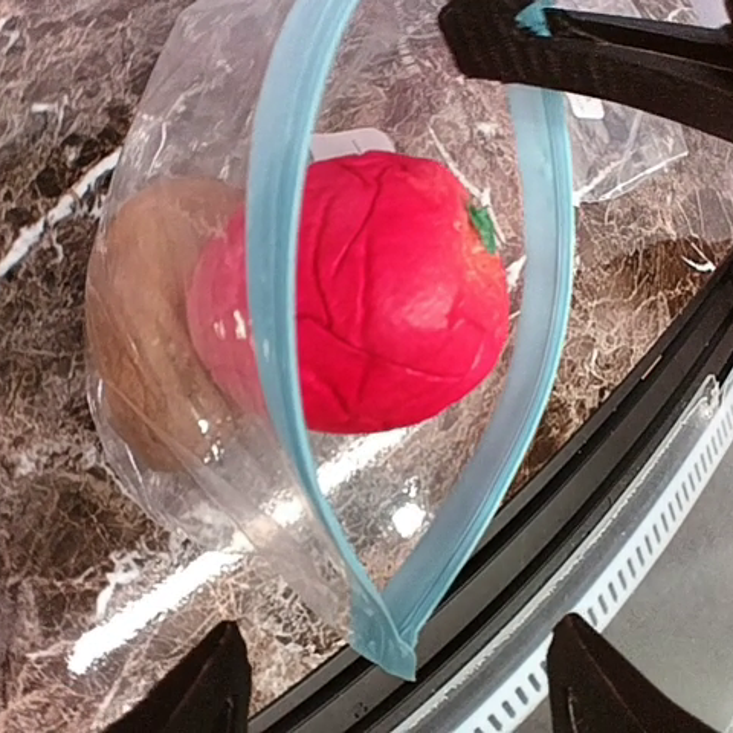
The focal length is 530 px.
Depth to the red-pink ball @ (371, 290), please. 0.087m
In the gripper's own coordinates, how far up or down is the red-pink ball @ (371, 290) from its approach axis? Up by 0.063m
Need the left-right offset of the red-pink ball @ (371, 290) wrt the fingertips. Left by 0.005m
